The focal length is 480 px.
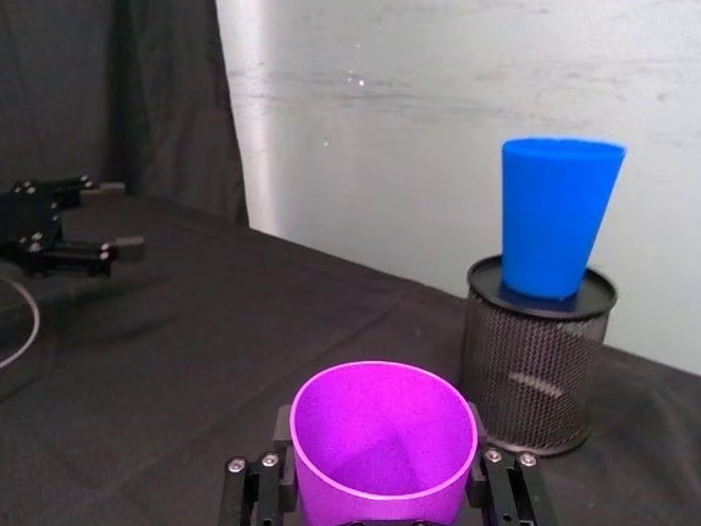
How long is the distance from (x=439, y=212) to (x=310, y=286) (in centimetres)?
37.2

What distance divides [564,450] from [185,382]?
10.23 inches

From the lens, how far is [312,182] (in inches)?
38.31

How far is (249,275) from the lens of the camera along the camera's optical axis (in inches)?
20.99

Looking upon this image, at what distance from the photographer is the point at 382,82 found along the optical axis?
799 mm

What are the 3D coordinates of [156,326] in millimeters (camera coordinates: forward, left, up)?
(426, 173, -57)

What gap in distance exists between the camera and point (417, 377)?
0.514 ft

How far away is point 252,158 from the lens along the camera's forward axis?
3.444ft

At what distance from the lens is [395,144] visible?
82.0 cm

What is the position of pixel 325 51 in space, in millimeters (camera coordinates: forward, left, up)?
(853, 45, 376)

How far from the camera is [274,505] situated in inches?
4.87

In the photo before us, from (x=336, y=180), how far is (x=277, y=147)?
0.544 feet

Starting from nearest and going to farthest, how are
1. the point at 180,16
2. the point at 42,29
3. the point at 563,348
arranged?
the point at 563,348 < the point at 42,29 < the point at 180,16

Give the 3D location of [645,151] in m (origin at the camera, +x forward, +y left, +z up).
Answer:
(0.596, -0.363, 0.137)

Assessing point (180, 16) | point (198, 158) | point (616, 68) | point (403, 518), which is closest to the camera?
point (403, 518)

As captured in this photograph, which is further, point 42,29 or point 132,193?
point 132,193

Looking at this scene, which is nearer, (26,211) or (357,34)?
(26,211)

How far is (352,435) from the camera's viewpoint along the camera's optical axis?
0.538 feet

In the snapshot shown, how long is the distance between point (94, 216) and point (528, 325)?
68.5 cm

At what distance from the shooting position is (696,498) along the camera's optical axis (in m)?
0.261

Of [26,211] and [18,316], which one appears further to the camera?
[18,316]

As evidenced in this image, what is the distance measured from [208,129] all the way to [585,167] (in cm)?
81.3

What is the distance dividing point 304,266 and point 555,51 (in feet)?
1.401
